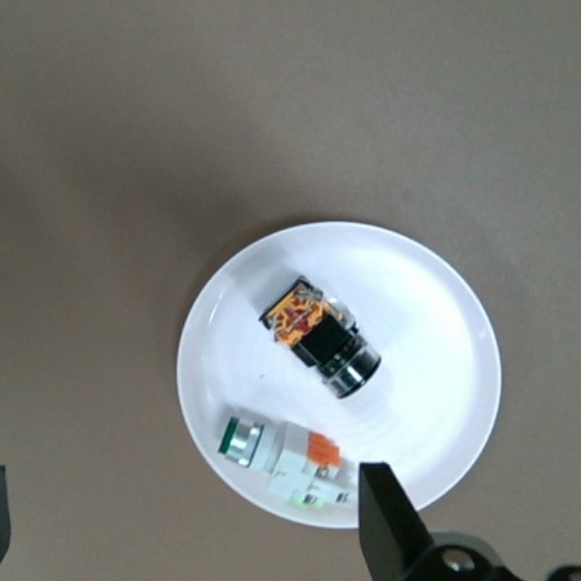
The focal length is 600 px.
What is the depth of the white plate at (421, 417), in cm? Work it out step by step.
Physical size ≈ 18.6 cm
Edges: (185, 415), (491, 330)
Size in pixels = √((491 − 185)² + (415 − 330)²) = 318 px
Depth = focal length × physical size / size in pixels = 600 × 18.6 / 318 = 35.1 cm
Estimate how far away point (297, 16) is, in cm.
33.5
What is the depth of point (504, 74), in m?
0.322
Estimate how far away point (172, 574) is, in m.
0.398
